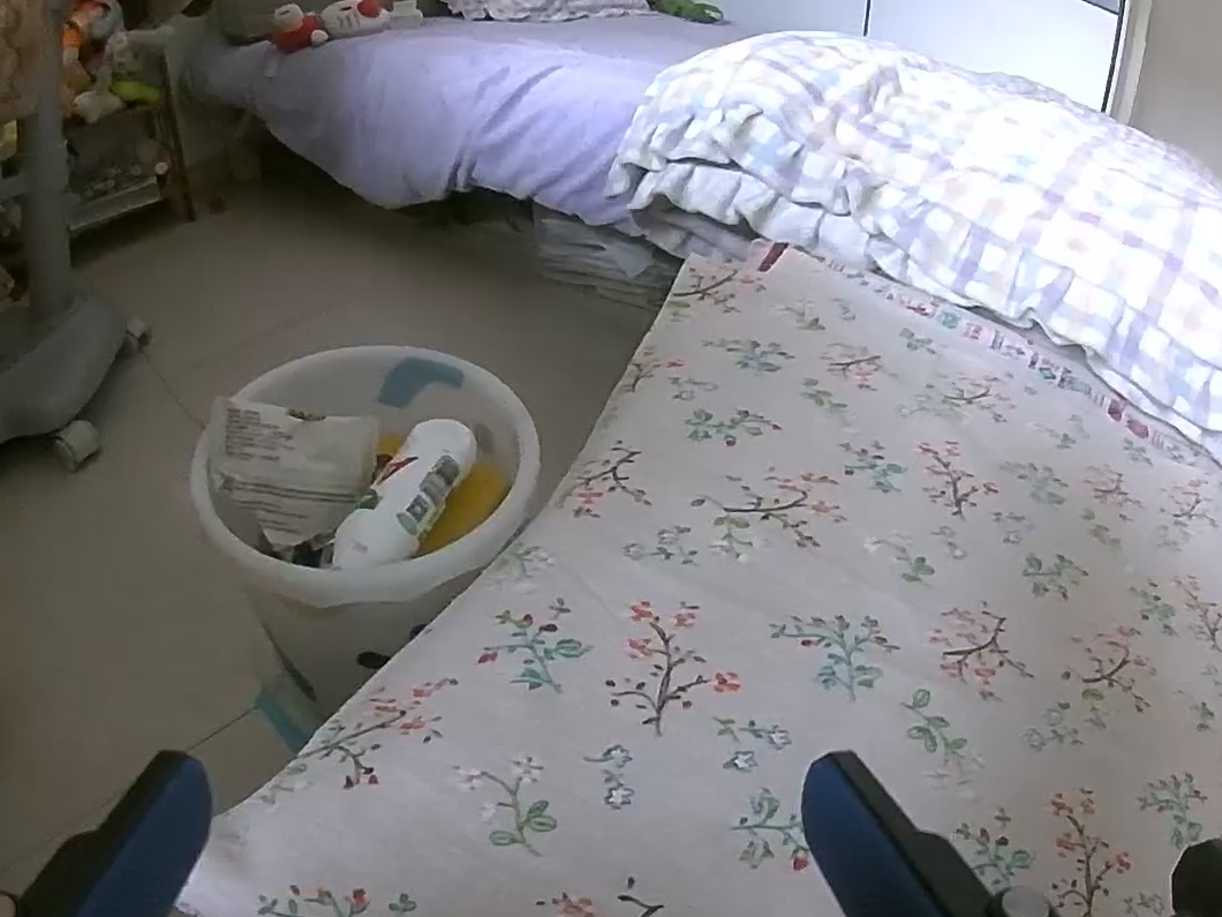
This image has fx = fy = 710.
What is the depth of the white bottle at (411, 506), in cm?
37.0
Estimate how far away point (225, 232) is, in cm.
137.2
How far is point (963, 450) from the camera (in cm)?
35.6
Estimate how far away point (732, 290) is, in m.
0.456
